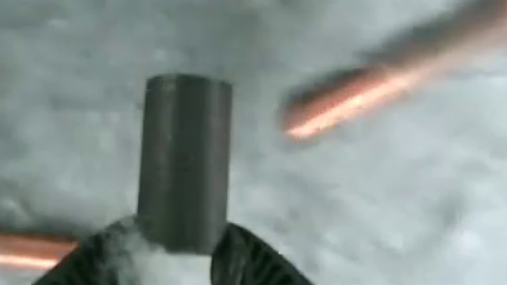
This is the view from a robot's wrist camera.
1. How much does the black sleeve @ column 183, row 159 measure along its longest side?
(A) 3.4 cm
(B) 6.8 cm
(C) 13.5 cm
A
2. What width must the gripper clear to close on the black sleeve @ column 183, row 159?
(A) 3.0 cm
(B) 1.7 cm
B
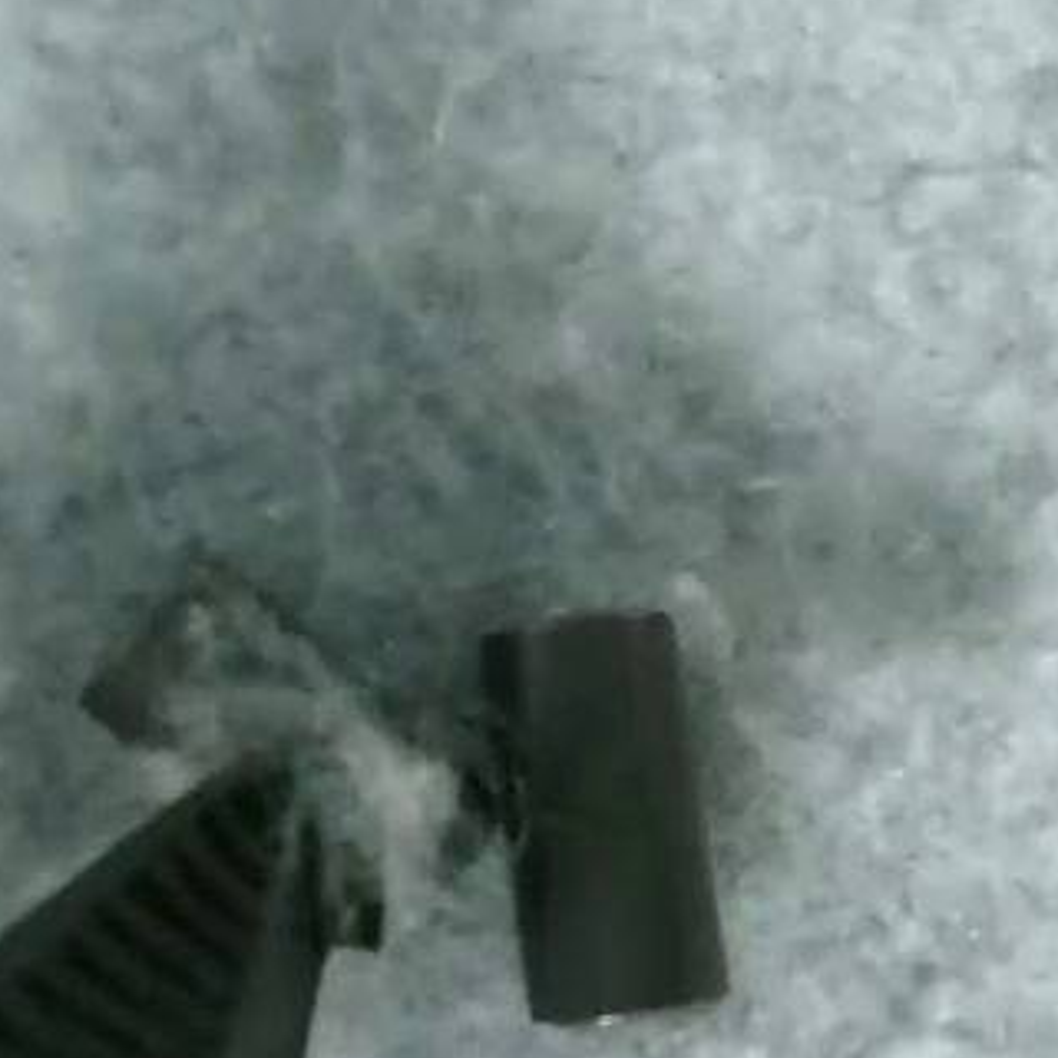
3. How much does the sleeve @ column 603, row 814 measure along its longest side?
(A) 5.7 cm
(B) 1.8 cm
(C) 3.2 cm
C
4. What width must the gripper clear to close on the sleeve @ column 603, row 814 in centimetres?
1.7 cm
